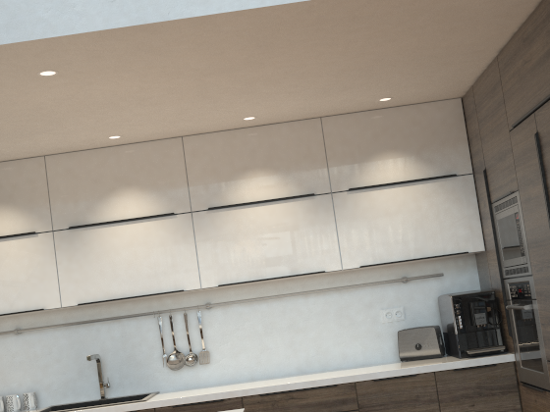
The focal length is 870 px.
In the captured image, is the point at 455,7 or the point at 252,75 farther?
the point at 252,75

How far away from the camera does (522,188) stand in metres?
4.30

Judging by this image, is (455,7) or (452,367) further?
(452,367)

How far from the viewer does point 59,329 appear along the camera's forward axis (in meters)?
5.55

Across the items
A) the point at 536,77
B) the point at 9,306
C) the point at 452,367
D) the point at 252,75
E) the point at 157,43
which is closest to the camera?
the point at 157,43

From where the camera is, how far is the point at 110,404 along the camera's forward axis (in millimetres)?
4943

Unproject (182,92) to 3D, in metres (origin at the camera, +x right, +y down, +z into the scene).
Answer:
(-0.46, -0.56, 4.35)

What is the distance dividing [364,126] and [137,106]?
4.99 feet

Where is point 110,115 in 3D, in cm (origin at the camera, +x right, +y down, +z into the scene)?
(-87, -48, 459)

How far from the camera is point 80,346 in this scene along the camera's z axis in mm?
5535

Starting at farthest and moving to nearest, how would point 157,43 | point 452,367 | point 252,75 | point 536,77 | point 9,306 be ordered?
point 9,306
point 452,367
point 252,75
point 536,77
point 157,43

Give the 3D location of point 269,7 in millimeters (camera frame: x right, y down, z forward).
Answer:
(-21, -748, 3303)

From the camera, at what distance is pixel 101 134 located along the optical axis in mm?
5022

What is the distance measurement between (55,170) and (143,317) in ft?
3.56

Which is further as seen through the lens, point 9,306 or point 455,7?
point 9,306

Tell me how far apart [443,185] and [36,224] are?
8.17ft

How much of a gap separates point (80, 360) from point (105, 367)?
0.17 m

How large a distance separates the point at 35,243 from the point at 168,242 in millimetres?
816

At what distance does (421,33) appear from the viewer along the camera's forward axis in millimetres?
3920

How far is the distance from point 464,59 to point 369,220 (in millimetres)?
1225

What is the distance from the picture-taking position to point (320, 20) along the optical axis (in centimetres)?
353

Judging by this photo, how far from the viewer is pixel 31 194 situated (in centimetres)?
533

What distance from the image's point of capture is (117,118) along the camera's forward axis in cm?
468
